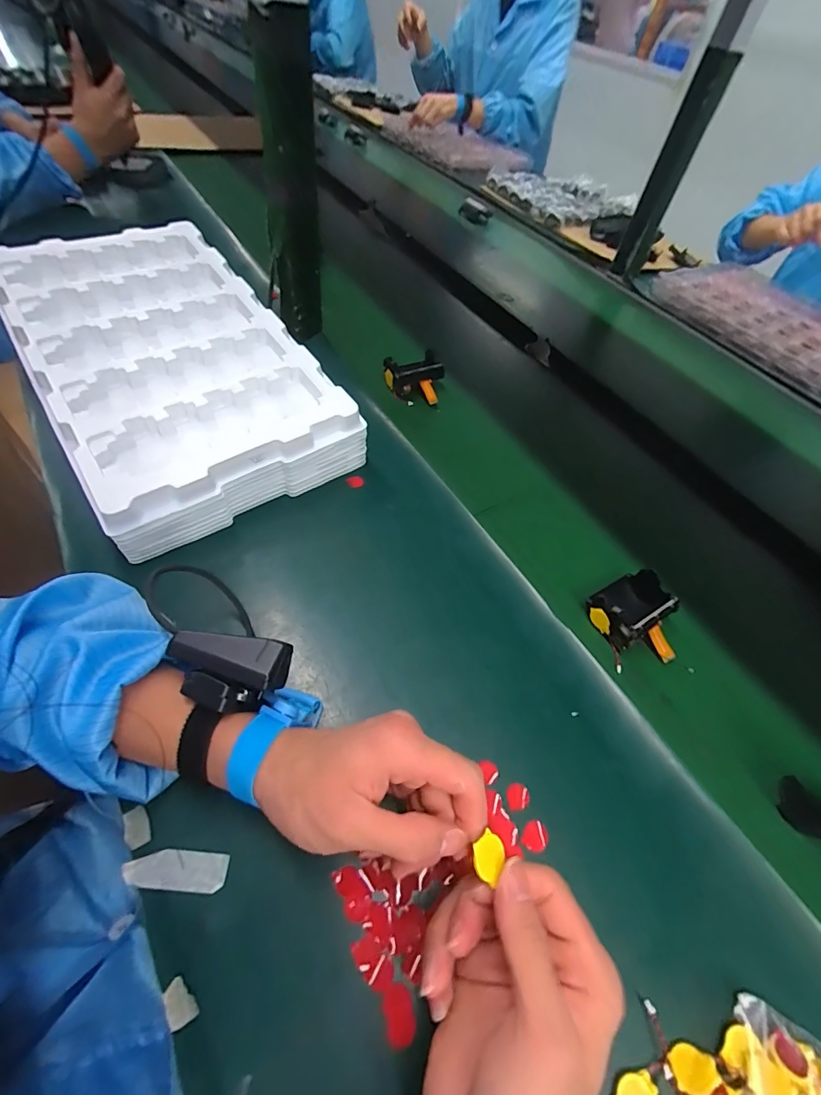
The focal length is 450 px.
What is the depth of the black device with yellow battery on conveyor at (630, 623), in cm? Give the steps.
Edge pixels: (619, 578), (667, 664)
Actual size ≈ 8.9 cm
Size in the image = √((667 − 619)² + (664 − 578)²) = 98 px
Distance = focal length × actual size / size in the image = 450 × 8.9 / 98 = 40.9 cm
